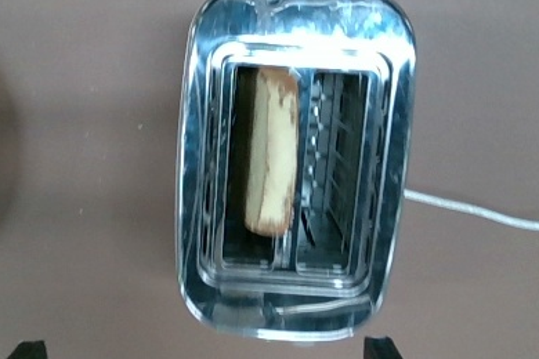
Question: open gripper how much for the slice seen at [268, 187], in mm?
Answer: 32 millimeters

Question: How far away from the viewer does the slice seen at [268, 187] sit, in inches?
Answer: 13.6 inches

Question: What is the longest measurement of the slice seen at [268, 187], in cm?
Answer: 11.1 centimeters

